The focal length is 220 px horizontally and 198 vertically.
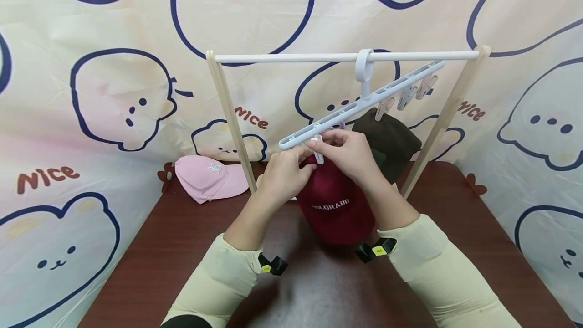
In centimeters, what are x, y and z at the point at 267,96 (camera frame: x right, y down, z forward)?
(-7.6, -19.6, 56.3)

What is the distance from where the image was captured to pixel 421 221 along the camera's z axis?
315 mm

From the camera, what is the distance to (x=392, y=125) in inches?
18.24

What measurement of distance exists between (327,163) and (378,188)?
108mm

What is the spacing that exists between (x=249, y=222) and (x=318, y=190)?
5.92 inches

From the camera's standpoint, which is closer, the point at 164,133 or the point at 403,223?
the point at 403,223

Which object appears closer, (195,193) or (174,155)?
(195,193)

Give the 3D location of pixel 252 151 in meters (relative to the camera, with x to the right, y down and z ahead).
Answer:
(-0.141, -0.048, 0.695)

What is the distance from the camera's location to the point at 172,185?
0.72 meters

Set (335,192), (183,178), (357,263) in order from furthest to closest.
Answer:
(183,178)
(357,263)
(335,192)

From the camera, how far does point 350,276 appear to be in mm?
503

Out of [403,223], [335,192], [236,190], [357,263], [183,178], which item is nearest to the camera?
[403,223]

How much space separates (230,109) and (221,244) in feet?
0.89

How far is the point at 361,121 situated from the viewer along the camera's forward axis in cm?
50.9

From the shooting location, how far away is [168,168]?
720 mm

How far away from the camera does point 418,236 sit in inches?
12.02

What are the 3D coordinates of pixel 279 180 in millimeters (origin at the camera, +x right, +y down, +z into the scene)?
(-27, 27, 338)

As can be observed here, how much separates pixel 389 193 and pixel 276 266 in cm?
22.4

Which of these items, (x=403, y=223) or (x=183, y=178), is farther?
(x=183, y=178)

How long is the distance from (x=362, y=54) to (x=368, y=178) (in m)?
0.21

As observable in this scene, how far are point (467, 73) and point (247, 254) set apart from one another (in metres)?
0.47

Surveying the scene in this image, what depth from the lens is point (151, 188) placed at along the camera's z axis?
2.106 feet

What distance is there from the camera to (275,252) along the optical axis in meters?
0.54
